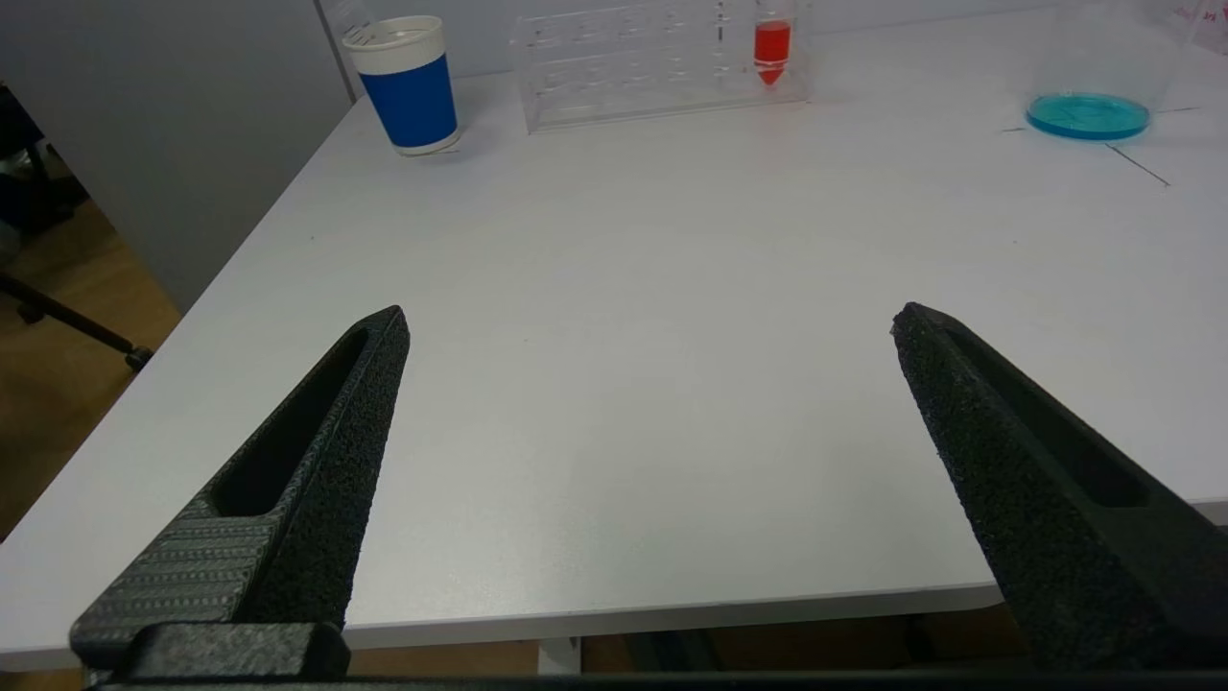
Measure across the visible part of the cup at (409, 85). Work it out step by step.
Physical size ≈ 6.7 cm
Edges: (367, 92), (450, 80)
Apparent size = sqrt((450 - 367)^2 + (92 - 80)^2) = 84 px
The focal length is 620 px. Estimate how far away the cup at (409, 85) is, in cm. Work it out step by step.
Distance from the camera = focal length * physical size / apparent size = 620 * 6.7 / 84 = 49.5 cm
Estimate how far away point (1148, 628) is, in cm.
6.2
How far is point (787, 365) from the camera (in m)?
0.292
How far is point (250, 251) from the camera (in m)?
0.441
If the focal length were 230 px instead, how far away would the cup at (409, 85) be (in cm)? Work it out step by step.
Distance from the camera = focal length * physical size / apparent size = 230 * 6.7 / 84 = 18.3 cm
